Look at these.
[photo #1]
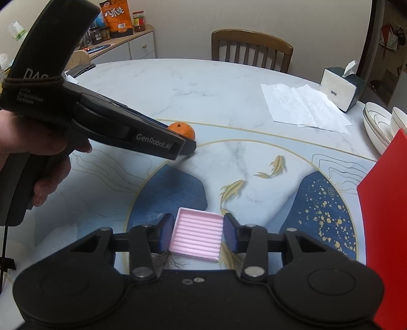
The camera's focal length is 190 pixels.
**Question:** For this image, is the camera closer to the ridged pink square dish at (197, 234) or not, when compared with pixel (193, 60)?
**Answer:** Yes

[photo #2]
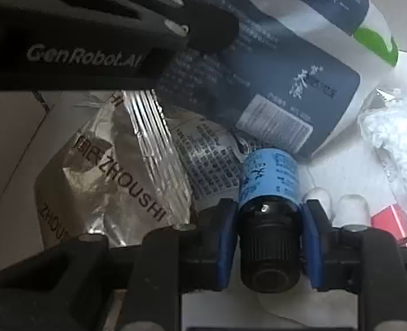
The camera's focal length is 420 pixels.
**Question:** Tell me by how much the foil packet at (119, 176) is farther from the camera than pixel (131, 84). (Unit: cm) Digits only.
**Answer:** 5.9

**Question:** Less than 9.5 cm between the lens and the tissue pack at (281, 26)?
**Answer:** No

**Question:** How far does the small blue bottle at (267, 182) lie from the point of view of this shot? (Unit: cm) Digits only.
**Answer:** 14.1

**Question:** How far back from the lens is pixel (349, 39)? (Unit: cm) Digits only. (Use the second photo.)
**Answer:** 17.1

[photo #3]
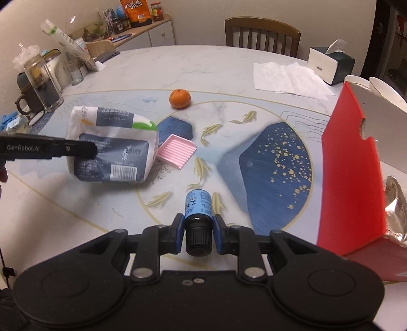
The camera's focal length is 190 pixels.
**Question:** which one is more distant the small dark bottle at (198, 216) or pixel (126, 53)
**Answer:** pixel (126, 53)

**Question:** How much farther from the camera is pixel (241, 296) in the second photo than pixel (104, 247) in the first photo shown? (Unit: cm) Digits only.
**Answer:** 11.8

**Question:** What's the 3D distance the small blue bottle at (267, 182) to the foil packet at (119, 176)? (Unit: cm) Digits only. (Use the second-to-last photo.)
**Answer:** 5.7

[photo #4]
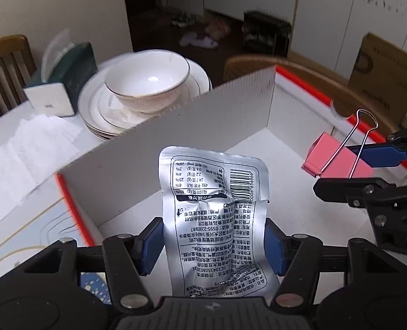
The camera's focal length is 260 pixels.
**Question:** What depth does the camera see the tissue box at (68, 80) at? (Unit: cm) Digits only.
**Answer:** 38.3

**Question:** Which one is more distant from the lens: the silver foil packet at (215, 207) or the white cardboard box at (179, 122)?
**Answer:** white cardboard box

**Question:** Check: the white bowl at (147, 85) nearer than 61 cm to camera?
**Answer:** Yes

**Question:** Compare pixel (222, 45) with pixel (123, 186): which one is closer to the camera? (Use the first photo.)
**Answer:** pixel (123, 186)

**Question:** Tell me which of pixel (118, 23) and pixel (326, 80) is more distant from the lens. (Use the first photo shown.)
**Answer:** pixel (118, 23)

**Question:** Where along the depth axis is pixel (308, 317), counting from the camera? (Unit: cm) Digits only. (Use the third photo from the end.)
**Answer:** 17.8

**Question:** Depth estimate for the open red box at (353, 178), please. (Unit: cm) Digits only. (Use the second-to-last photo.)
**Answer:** 13.1

